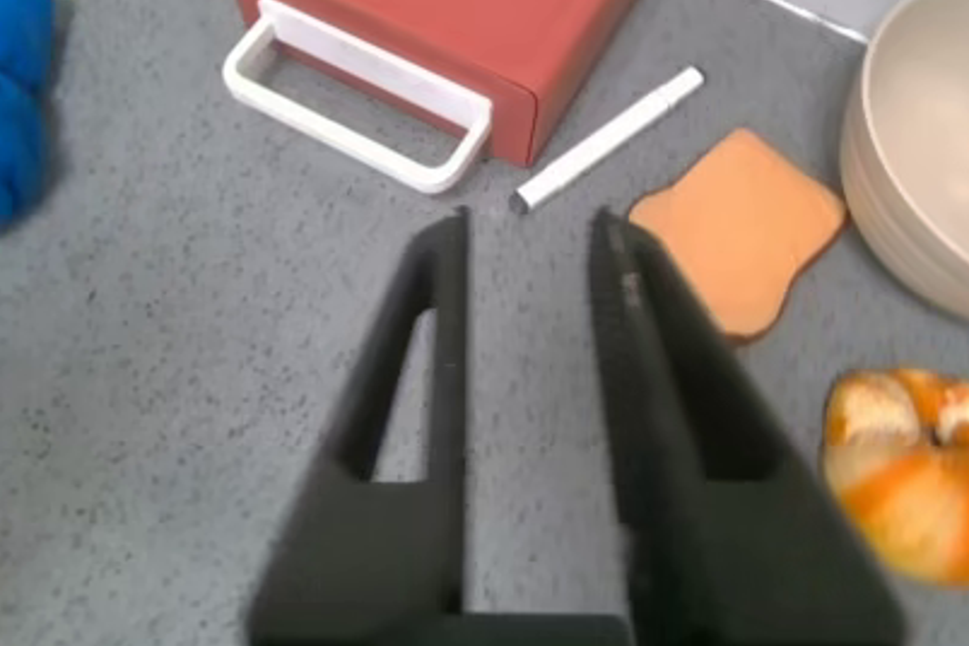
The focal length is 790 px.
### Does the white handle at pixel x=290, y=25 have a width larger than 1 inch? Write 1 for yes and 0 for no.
1

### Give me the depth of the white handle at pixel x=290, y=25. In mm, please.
441

